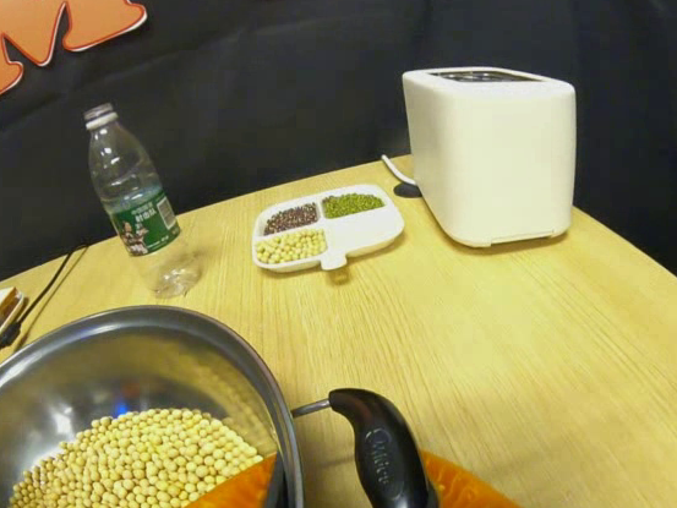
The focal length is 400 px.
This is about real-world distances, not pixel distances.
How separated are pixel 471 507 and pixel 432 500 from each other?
0.040 feet

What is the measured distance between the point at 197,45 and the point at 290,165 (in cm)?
29.7

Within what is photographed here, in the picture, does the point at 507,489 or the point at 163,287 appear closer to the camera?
the point at 507,489

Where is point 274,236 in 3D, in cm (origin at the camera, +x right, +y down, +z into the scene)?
(-6.9, -2.2, 42.1)

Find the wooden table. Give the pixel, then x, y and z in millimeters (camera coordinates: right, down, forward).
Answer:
(591, 372), at (158, 80, 196)

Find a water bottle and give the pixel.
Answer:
[134,195]

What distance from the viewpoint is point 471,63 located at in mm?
611

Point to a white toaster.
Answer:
(492, 153)

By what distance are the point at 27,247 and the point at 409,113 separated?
771 millimetres

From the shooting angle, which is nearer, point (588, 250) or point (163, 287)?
point (588, 250)

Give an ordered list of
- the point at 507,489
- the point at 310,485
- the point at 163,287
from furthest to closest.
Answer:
the point at 163,287
the point at 310,485
the point at 507,489

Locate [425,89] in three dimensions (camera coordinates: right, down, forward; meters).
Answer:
(0.073, -0.160, 0.302)

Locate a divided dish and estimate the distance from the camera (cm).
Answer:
(322, 228), 41.4 cm

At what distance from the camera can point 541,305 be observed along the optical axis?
26.2 cm

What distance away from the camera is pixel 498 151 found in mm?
277

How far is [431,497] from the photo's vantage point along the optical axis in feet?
0.30

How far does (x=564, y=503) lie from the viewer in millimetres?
130

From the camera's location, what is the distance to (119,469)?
6.87 inches

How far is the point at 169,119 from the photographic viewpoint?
0.58m

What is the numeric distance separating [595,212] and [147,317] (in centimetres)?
86.3

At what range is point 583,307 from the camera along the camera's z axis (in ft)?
0.81
